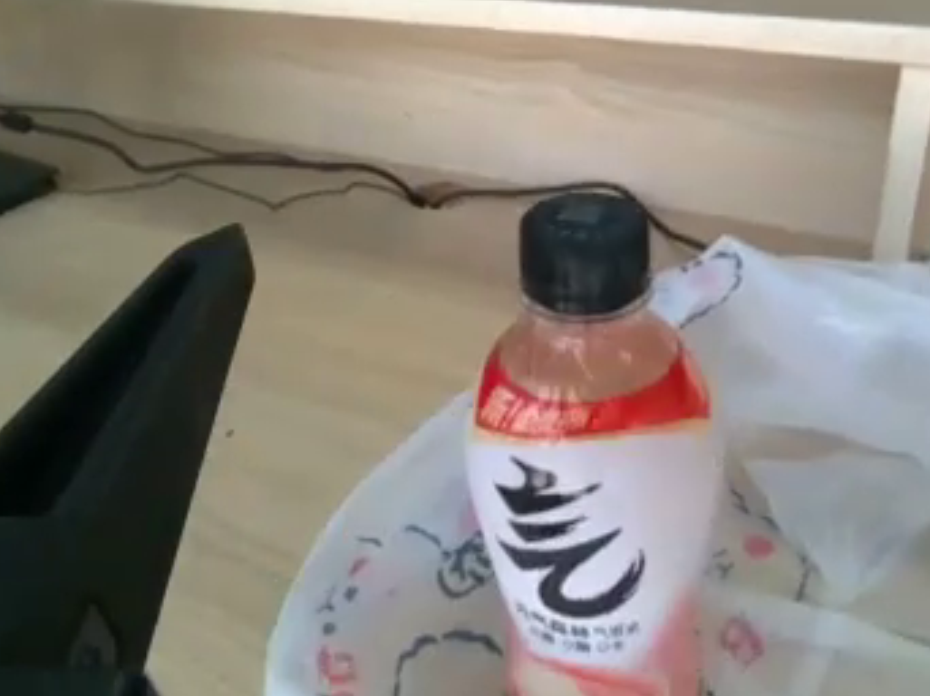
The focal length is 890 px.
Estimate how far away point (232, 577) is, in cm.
36.9
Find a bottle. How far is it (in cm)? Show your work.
Pixel: (596, 455)
Edge pixels: (466, 463), (721, 463)
Size in the image = 721 − 466 = 255 px
True size ≈ 5.3 cm
Distance = focal length × true size / size in the image = 890 × 5.3 / 255 = 18.5 cm
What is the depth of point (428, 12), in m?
0.529
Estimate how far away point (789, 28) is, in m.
0.430
